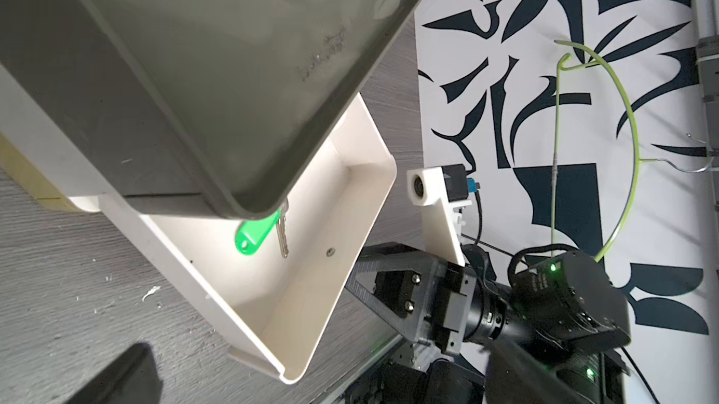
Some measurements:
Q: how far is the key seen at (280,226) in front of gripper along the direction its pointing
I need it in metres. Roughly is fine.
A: Around 0.20 m to go.
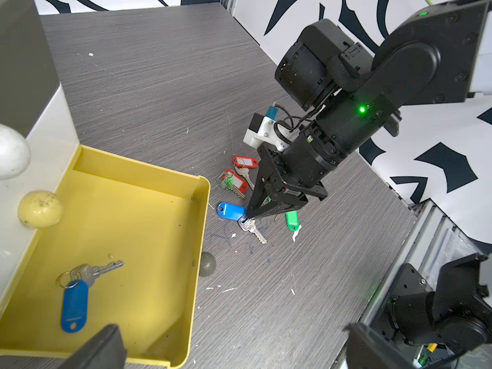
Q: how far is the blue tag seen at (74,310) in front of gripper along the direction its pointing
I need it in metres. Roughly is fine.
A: Around 0.11 m to go.
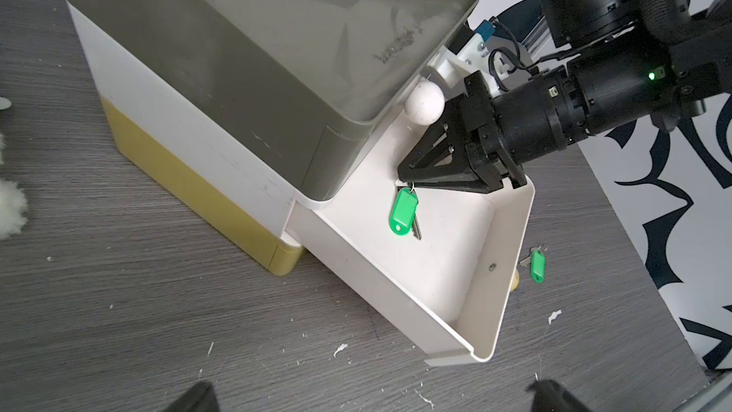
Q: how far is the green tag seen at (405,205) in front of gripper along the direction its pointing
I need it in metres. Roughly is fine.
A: Around 0.22 m to go.
